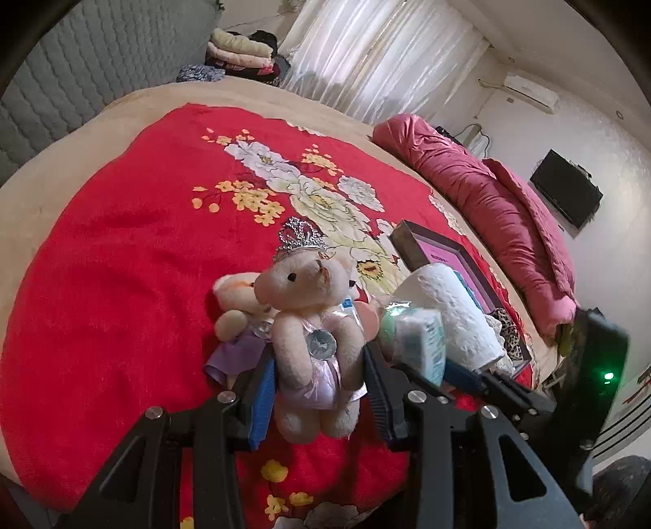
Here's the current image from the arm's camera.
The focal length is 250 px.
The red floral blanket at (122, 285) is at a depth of 5.7 in.
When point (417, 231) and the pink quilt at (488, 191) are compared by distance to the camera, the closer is point (417, 231).
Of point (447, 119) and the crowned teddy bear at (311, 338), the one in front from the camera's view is the crowned teddy bear at (311, 338).
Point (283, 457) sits 5.2 in from the camera.
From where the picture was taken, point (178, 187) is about 9.5 in away.
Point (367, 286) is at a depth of 11.2 in.
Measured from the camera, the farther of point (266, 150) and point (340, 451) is point (266, 150).
